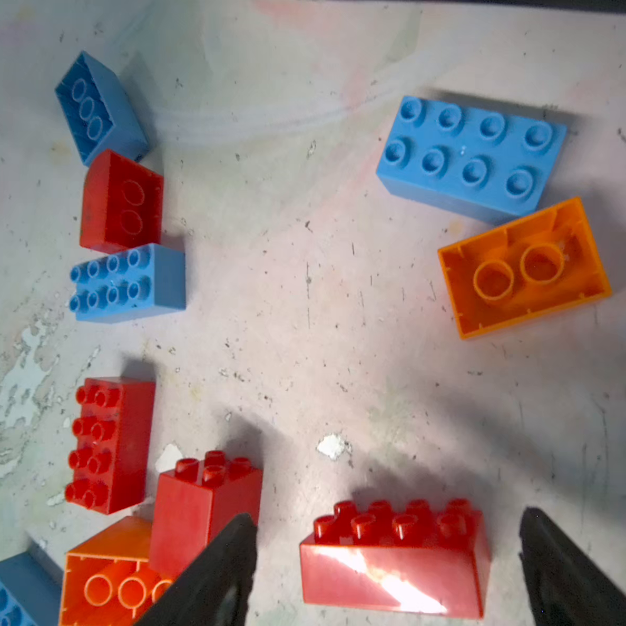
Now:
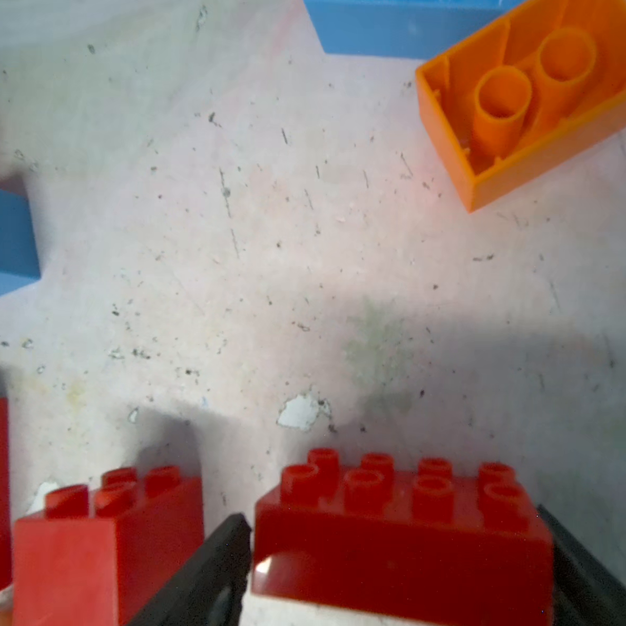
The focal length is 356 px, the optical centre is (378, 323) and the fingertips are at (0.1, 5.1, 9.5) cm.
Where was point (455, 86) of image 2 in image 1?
[465, 260]
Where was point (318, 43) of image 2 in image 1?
[385, 188]
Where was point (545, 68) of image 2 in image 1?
[525, 269]
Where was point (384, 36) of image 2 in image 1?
[430, 198]
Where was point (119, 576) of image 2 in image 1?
[210, 524]
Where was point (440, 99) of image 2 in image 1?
[450, 273]
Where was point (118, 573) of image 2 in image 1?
[210, 522]
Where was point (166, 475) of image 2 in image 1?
[242, 465]
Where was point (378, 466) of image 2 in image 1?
[376, 510]
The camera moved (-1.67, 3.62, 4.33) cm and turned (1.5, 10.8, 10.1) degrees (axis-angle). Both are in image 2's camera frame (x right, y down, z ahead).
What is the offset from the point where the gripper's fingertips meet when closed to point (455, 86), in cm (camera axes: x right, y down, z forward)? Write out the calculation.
Match in image 1: (465, 260)
Lens distortion: small
Corrected for the turn = (465, 260) rotated by (-1.5, -10.8, -10.1) degrees = (385, 263)
Disparity in y = 263 - 86 = 177 px
Pixels from centre = 263 - 323 = -60 px
Depth = (focal length * move down - pixels from centre * move ahead) / disparity = (356 * 3.62 - (-60) * 4.33) / 177 = (1288.72 - (-259.8)) / 177 = 1548.52 / 177 = 8.7 cm
Right of the camera: about 1.9 cm
Down from the camera: about -5.5 cm
From the fingertips = (right, down, depth) - fingertips = (1.9, -5.5, 8.7) - (0.1, 5.1, 9.5) = (1.8, -10.6, -0.8) cm
Between the fingers? no
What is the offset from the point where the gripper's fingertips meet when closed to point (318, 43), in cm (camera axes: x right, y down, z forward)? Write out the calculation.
Match in image 1: (385, 188)
Lens distortion: small
Corrected for the turn = (385, 188) rotated by (-1.5, -10.8, -10.1) degrees = (294, 203)
Disparity in y = 203 - 43 = 160 px
Pixels from centre = 203 - 323 = -120 px
Depth = (focal length * move down - pixels from centre * move ahead) / disparity = (356 * 3.62 - (-120) * 4.33) / 160 = (1288.72 - (-519.6)) / 160 = 1808.32 / 160 = 11.3 cm
Right of the camera: about -1.9 cm
Down from the camera: about -8.3 cm
From the fingertips = (right, down, depth) - fingertips = (-1.9, -8.3, 11.3) - (0.1, 5.1, 9.5) = (-2.0, -13.4, 1.8) cm
Between the fingers? no
